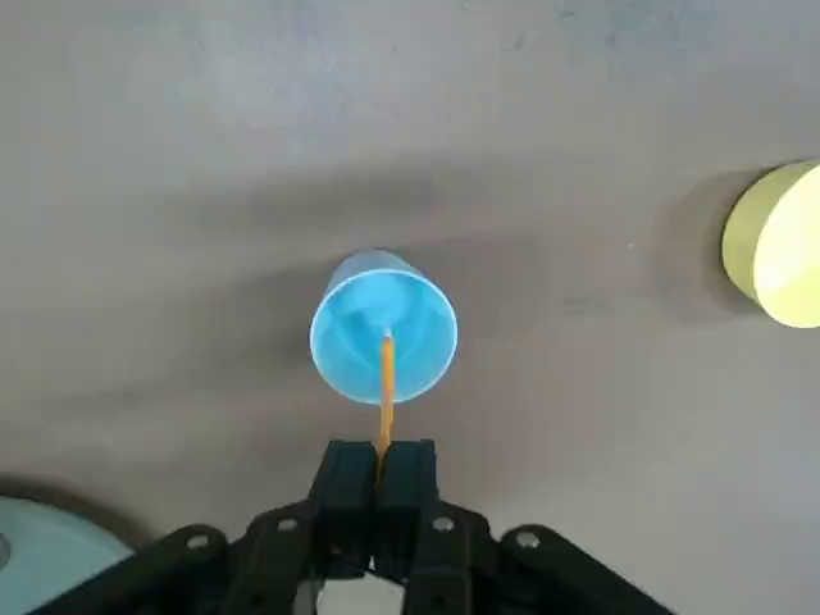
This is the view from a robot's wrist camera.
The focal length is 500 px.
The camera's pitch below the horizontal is 68°.
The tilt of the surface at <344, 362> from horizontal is 84°.
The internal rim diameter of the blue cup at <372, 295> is 70 millimetres.
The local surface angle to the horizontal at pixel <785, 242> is 3°.
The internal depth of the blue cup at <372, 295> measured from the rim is 72 millimetres.
